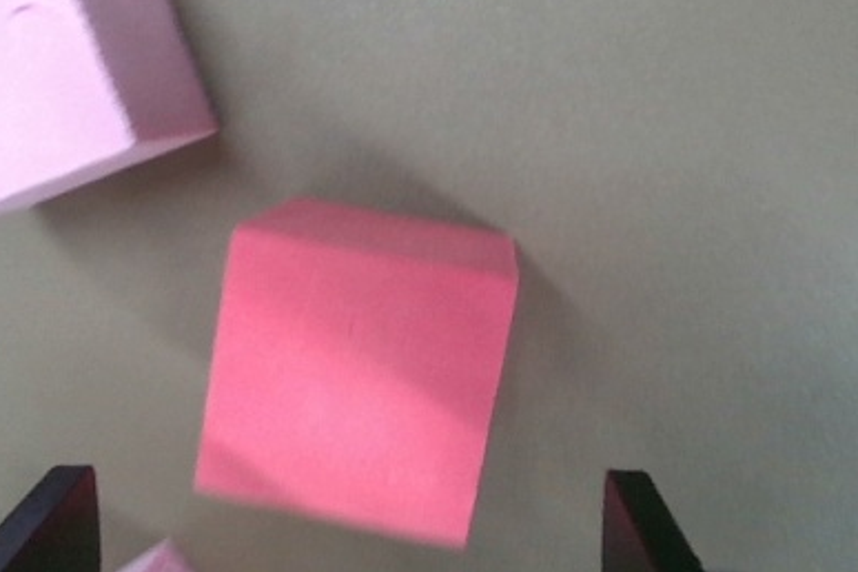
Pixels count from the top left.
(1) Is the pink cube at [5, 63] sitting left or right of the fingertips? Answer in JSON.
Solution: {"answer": "left"}
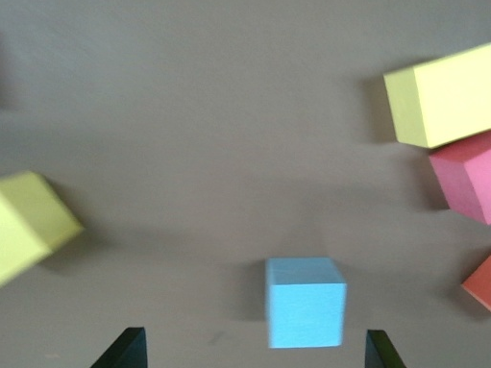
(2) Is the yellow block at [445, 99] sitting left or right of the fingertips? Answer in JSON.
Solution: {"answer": "right"}
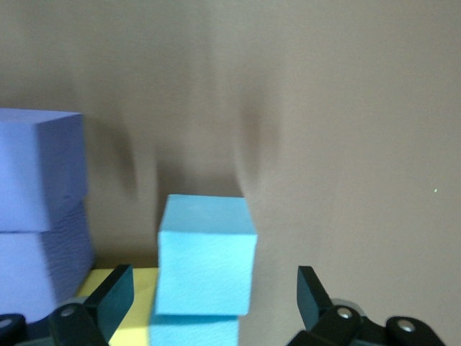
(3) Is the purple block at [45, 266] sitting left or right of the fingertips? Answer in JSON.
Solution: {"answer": "left"}
